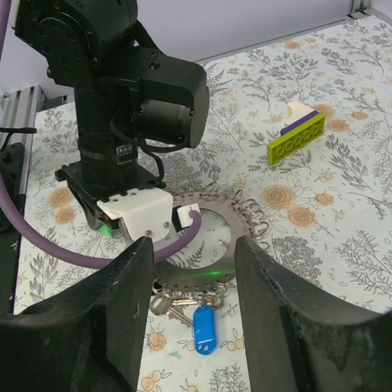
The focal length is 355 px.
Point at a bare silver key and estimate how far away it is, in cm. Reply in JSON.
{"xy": [168, 306], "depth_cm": 36.9}
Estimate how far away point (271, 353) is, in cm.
7.8
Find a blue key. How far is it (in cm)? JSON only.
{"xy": [203, 325], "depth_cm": 33.6}
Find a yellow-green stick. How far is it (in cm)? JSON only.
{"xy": [296, 137], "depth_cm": 47.2}
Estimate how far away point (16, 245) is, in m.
0.46
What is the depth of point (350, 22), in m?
0.71
